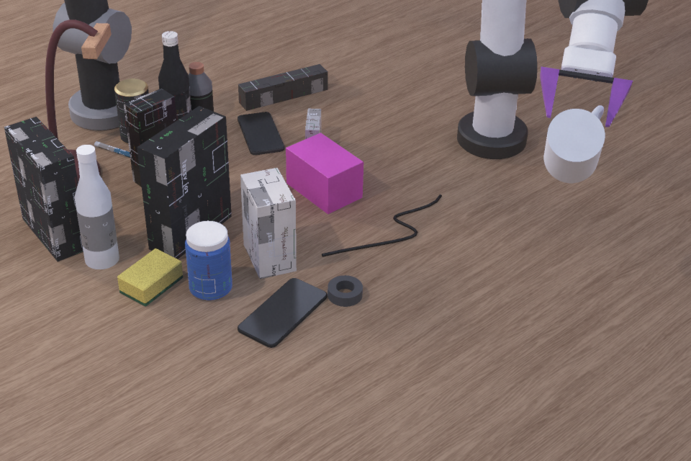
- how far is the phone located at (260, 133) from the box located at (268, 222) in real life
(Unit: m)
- ~0.46 meters
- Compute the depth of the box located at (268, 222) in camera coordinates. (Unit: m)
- ~1.83 meters
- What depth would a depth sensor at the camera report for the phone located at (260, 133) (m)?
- ~2.25 meters
